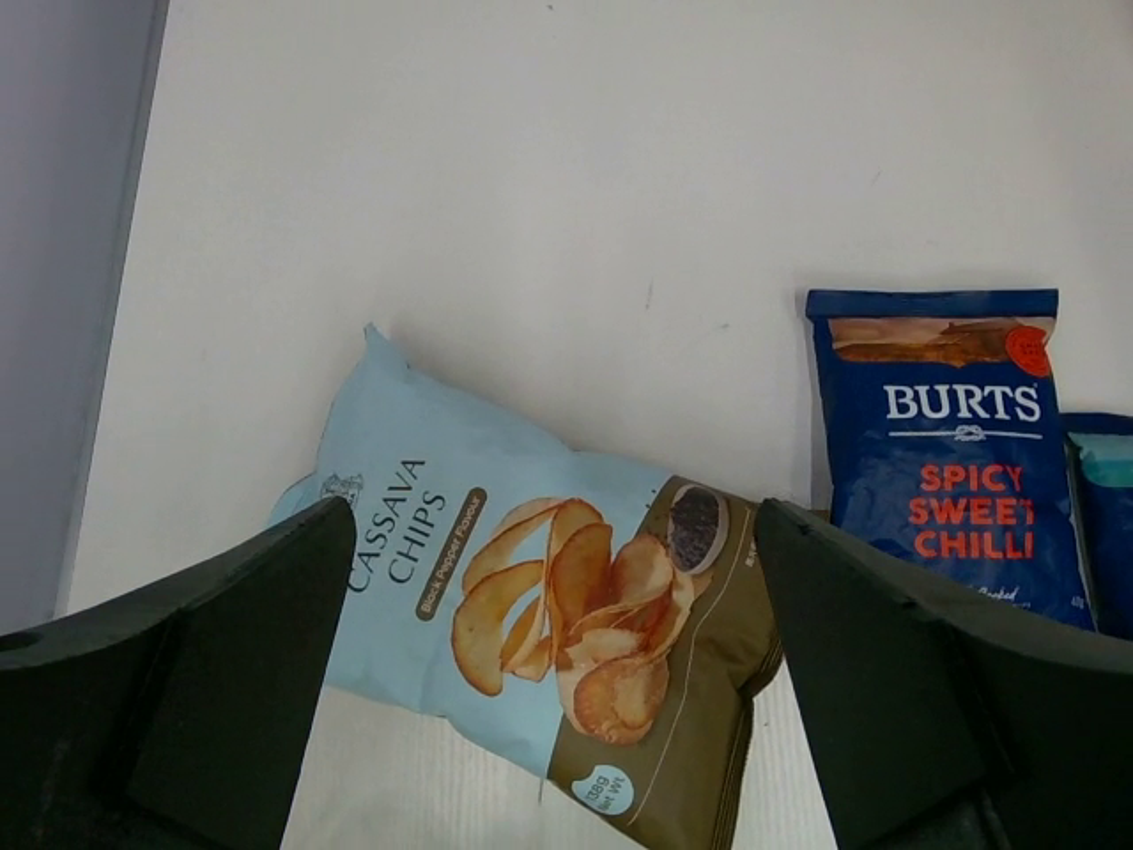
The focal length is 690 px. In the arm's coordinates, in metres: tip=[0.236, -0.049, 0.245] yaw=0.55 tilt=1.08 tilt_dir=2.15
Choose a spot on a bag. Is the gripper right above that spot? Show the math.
Bag: pixel (560, 601)
Spot straight below the gripper: (588, 552)
Offset right in the picture: about -0.012 m
Offset up in the picture: about -0.021 m
Picture right, in the arm's axes = (cos(yaw), sin(yaw)) = (cos(0.55), sin(0.55)) = (0.853, 0.523)
Picture up, in the arm's axes = (-sin(yaw), cos(yaw)) = (-0.523, 0.853)
Move = offset right * picture right + offset up * picture up = -0.012 * (0.853, 0.523) + (-0.021) * (-0.523, 0.853) = (0.001, -0.024) m
New position = tip + move = (0.236, -0.049) + (0.001, -0.024) = (0.237, -0.073) m
Distance to move = sqrt(0.001^2 + (-0.024)^2) = 0.024 m
Lined up (within 0.02 m)? 0.024 >= 0.02, so no
